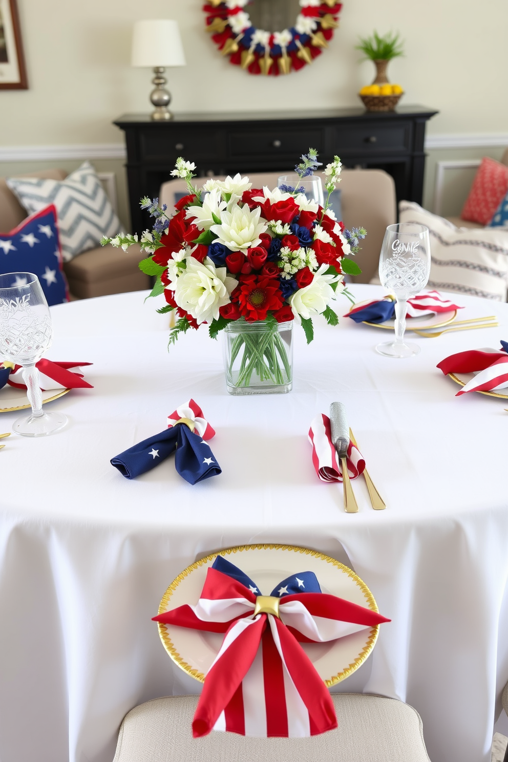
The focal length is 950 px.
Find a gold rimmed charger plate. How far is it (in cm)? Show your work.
Location: (267, 578)
Edges: (160, 606), (376, 607)
Apparent size = sqrt((376 - 160)^2 + (607 - 606)^2) = 216 px
Physical size: about 30.4 cm
Depth = focal length * physical size / apparent size = 950 * 30.4 / 216 = 133.7 cm
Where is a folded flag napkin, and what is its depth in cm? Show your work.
Location: (266, 651)
Edges: (261, 736), (279, 583)
Apparent size = sqrt((279 - 261)^2 + (736 - 583)^2) = 154 px
Physical size: about 20.4 cm
Depth = focal length * physical size / apparent size = 950 * 20.4 / 154 = 125.8 cm
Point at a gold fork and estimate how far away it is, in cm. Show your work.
Location: (370, 485)
Edges: (350, 429), (381, 510)
Apparent size = sqrt((381 - 350)^2 + (510 - 429)^2) = 87 px
Physical size: about 12.7 cm
Depth = focal length * physical size / apparent size = 950 * 12.7 / 87 = 138.7 cm
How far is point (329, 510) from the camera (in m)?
1.379
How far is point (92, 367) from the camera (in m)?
1.834
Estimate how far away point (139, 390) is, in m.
1.729
